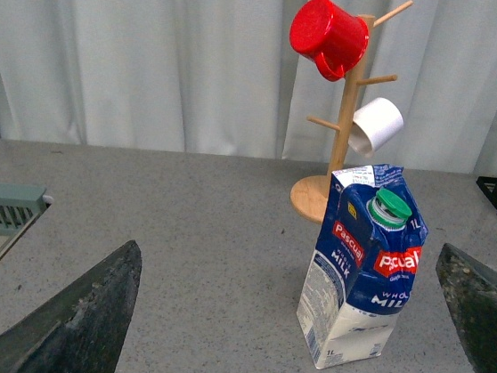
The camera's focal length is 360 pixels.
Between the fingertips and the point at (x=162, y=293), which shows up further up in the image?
the fingertips
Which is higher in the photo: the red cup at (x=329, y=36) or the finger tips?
the red cup at (x=329, y=36)
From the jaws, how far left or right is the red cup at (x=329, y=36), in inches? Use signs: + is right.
3.0
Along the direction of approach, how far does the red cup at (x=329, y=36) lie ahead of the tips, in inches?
13.7
